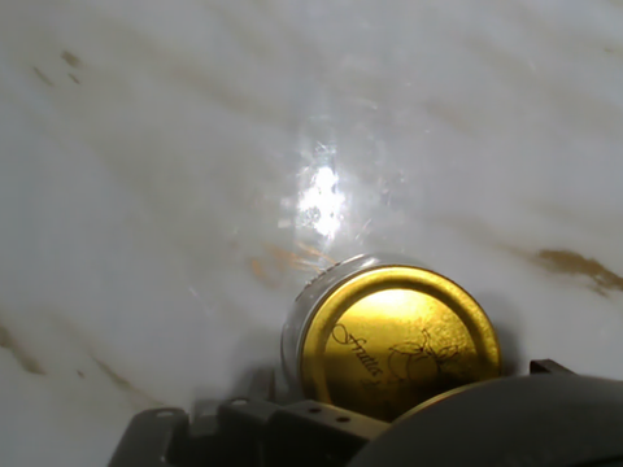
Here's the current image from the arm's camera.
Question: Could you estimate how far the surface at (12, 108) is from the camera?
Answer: Somewhere near 0.299m.

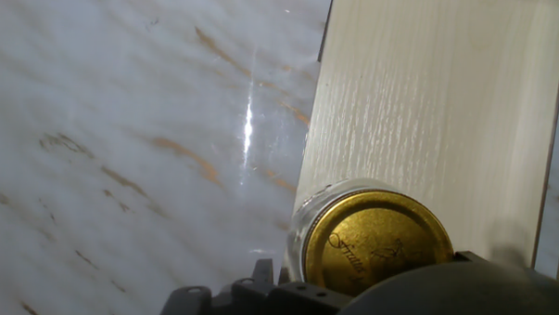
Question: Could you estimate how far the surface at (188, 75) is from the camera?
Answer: Somewhere near 0.556m.

